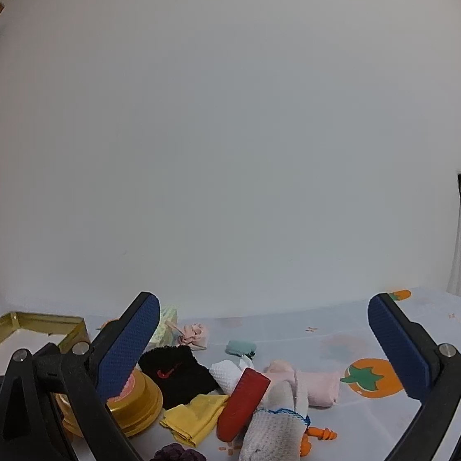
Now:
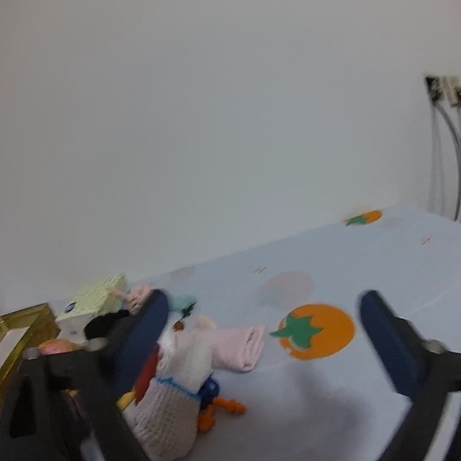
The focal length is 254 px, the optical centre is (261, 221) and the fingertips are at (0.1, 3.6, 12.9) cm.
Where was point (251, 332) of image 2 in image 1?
[332, 374]
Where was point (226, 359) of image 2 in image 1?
[315, 396]
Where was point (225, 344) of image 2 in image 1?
[315, 384]
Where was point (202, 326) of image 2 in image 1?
[278, 369]
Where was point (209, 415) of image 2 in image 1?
[305, 441]
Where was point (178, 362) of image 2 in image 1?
[280, 397]
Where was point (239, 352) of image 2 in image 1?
[329, 391]
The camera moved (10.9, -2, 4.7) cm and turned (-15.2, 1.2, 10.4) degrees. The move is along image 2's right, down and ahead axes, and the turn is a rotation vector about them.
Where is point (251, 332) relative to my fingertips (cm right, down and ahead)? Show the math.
In image 1: (332, 374)
Lens distortion: too large to triangulate
Estimated depth ≈ 23.0 cm
Right of the camera ≈ -1.0 cm
Down from the camera ≈ 10.8 cm
Offset = (right, down, depth) - fingertips = (-1.0, 10.8, 23.0) - (0.1, 3.6, 12.9) = (-1.1, 7.2, 10.1) cm
Between the fingers? no
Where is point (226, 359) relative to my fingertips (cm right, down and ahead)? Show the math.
In image 1: (315, 396)
Lens distortion: too large to triangulate
Estimated depth ≈ 20.9 cm
Right of the camera ≈ -3.2 cm
Down from the camera ≈ 12.8 cm
Offset = (right, down, depth) - fingertips = (-3.2, 12.8, 20.9) - (0.1, 3.6, 12.9) = (-3.3, 9.2, 8.0) cm
Between the fingers? no
